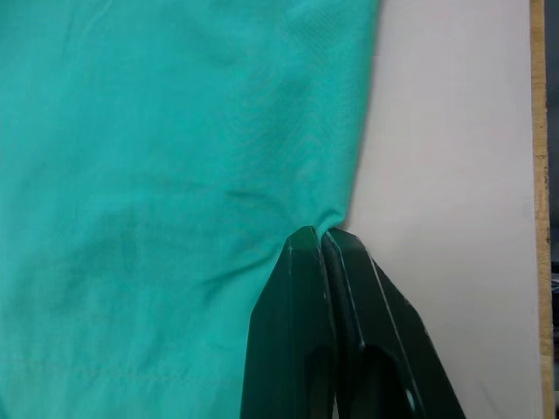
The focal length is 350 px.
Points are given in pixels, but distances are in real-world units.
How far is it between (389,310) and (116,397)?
0.089 meters

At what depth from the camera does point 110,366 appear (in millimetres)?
105

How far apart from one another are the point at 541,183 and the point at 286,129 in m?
0.069

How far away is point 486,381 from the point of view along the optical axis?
0.083 meters

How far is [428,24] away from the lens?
0.095m

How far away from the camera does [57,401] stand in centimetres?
10.8

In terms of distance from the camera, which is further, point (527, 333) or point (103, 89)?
point (103, 89)

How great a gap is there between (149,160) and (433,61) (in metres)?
0.090

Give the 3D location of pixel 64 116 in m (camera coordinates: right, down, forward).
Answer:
(-0.077, -0.033, 0.122)

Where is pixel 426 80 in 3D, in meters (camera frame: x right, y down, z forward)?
(0.041, -0.036, 0.095)

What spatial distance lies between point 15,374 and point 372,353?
0.118 m

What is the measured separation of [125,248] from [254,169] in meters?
0.048

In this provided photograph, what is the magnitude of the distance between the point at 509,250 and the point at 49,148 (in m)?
0.148

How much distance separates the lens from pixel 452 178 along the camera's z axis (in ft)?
0.303

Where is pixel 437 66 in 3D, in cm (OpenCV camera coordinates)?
(4.4, -3.9, 9.4)

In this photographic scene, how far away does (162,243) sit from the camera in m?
0.106

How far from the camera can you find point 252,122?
0.102 m

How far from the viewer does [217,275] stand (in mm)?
101

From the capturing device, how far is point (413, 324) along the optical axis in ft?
0.207
